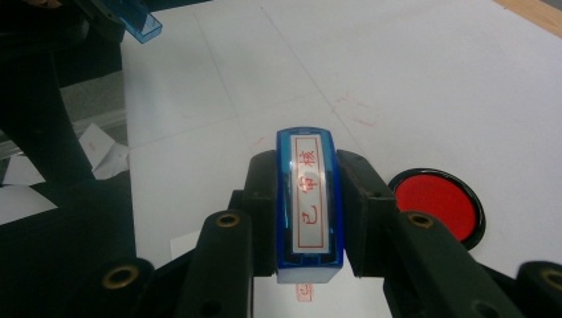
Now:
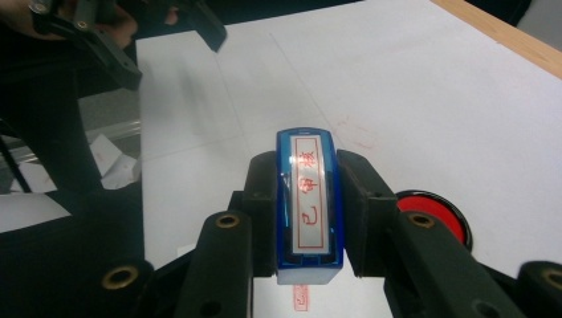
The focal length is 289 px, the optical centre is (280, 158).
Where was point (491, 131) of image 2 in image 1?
[500, 103]
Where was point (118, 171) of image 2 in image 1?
[113, 160]
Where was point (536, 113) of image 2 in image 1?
[548, 82]
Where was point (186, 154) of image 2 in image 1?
[176, 139]
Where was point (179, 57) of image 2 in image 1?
[165, 36]
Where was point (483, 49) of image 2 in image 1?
[489, 16]
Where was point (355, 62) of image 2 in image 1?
[354, 35]
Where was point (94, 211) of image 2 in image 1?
[83, 203]
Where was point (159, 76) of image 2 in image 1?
[144, 56]
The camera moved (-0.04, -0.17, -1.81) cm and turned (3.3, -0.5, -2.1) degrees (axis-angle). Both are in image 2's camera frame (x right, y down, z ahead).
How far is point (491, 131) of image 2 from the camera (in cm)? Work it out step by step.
In image 1: (500, 103)
Lens distortion: small
With the camera's turn undone = (500, 103) rotated by (-3.3, 0.5, 2.1) degrees = (504, 128)
Parallax in x = 504 - 491 = 13 px
Pixels from centre = 504 - 280 = 224 px
Depth = (focal length · move right - pixels from centre · move ahead) / parallax = (289 · (-0.04) - 224 · (-1.81)) / 13 = (-11.56 - (-405.44)) / 13 = 393.88 / 13 = 30.3 cm
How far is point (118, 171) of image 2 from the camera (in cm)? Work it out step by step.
In image 1: (113, 160)
Lens distortion: small
With the camera's turn undone = (113, 160) rotated by (-3.3, 0.5, 2.1) degrees = (116, 171)
Parallax in x = 116 - 118 = -2 px, too small to triangulate
Estimated depth ≈ 105.8 cm
